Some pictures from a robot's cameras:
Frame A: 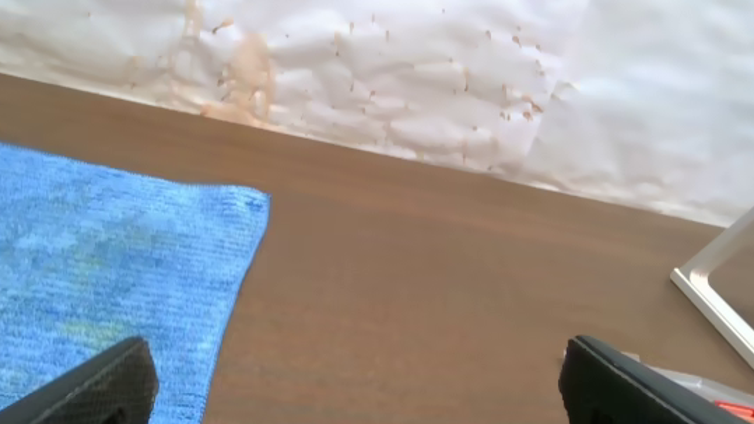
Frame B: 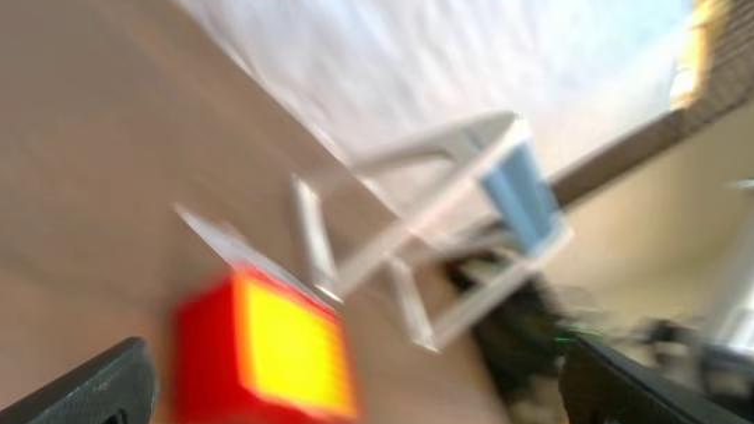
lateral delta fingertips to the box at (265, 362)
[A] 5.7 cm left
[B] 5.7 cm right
A
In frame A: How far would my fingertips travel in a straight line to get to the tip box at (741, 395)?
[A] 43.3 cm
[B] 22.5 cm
A
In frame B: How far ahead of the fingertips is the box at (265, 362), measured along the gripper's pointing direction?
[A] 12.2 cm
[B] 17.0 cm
A
